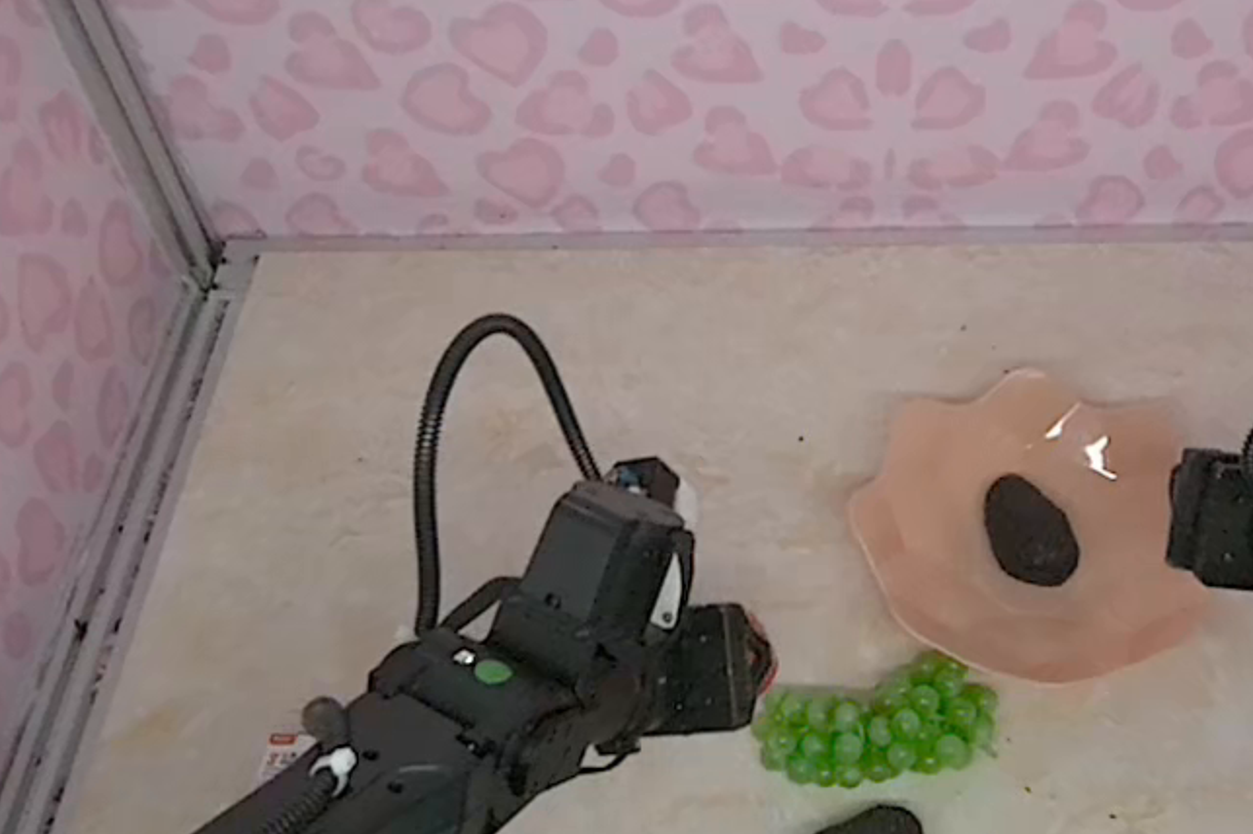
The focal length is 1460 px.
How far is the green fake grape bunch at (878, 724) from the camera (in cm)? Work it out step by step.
Physical size ~ 15.8 cm
Endpoints: (757, 751), (1000, 697)
Apparent size = sqrt((1000 - 757)**2 + (751 - 697)**2) = 249 px
Depth = focal length * physical size / apparent size = 1460 * 15.8 / 249 = 92.6 cm
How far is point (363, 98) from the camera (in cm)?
115.4
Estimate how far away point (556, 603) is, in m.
0.662
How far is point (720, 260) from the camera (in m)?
1.229
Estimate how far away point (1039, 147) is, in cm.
120.2
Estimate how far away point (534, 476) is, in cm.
108.6
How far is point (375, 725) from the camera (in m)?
0.577
